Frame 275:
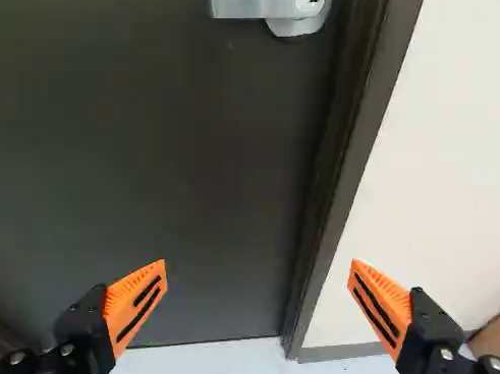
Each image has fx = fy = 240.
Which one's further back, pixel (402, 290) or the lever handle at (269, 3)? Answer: That's the lever handle at (269, 3).
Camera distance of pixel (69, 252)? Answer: Roughly 540 millimetres from the viewpoint.
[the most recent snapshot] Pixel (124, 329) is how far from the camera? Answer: Roughly 127 millimetres from the viewpoint.
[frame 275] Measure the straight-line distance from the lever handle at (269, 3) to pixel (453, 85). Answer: Just about 256 millimetres.
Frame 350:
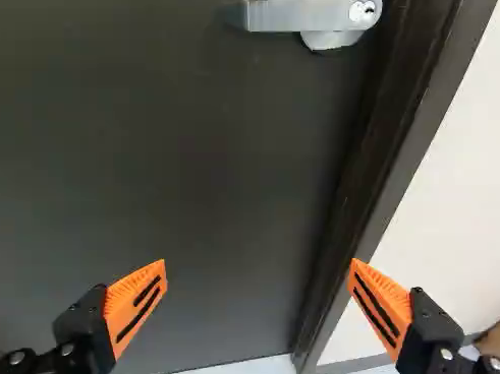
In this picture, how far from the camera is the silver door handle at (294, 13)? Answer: The camera is 216 millimetres from the silver door handle at (294, 13).
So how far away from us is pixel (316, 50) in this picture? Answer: Close to 294 millimetres.
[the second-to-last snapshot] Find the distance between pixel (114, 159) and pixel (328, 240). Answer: roughly 411 millimetres
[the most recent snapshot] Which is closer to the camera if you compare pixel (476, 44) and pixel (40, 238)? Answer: Pixel (476, 44) is in front.
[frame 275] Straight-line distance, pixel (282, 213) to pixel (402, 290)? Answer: They're about 389 millimetres apart.
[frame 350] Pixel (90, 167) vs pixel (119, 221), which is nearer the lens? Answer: Pretty sure it's pixel (90, 167).
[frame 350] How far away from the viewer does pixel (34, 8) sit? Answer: 239 millimetres or so.
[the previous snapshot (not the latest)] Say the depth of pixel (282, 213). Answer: Estimated at 521 millimetres.
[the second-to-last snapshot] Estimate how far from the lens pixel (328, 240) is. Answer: Looks like 458 millimetres.
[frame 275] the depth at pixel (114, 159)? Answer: Estimated at 420 millimetres.
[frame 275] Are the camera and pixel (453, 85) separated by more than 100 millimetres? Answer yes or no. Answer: Yes
